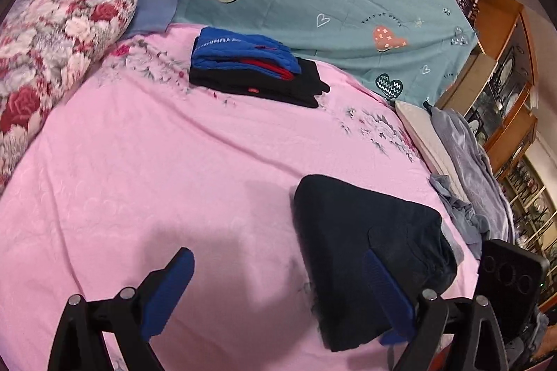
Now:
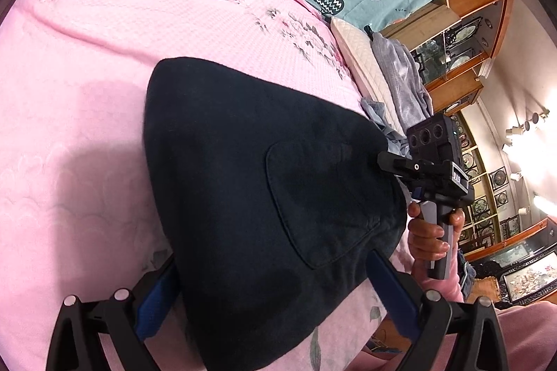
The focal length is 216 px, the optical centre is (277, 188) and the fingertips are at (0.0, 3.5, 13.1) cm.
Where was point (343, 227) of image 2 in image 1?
[411, 273]
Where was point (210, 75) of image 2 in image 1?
[334, 188]
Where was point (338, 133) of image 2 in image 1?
[404, 217]
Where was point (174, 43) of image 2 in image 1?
[295, 154]
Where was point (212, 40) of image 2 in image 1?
[318, 149]
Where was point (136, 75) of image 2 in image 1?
[278, 179]
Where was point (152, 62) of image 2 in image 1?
[287, 170]
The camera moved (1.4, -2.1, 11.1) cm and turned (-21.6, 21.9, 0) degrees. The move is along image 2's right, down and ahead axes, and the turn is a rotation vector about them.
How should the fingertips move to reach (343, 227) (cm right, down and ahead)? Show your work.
Same point in image 1: (411, 273)
Lens distortion: too large to triangulate
Depth by eye: about 14.1 cm
Right of the camera: about 4.5 cm
Down from the camera: about 2.7 cm
Offset = (right, down, depth) - fingertips = (4.5, 2.7, 14.1) - (0.0, 3.5, 13.1) = (4.5, -0.8, 1.0) cm
Between the fingers? maybe
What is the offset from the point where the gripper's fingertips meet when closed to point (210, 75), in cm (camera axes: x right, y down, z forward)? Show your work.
Same point in image 1: (334, 188)
Lens distortion: too large to triangulate
Depth by eye: about 11.1 cm
Right of the camera: about -4.0 cm
Down from the camera: about -6.7 cm
Offset = (right, down, depth) - fingertips = (-4.0, -6.7, 11.1) - (0.0, 3.5, 13.1) = (-4.0, -10.2, -2.0) cm
Between the fingers? no
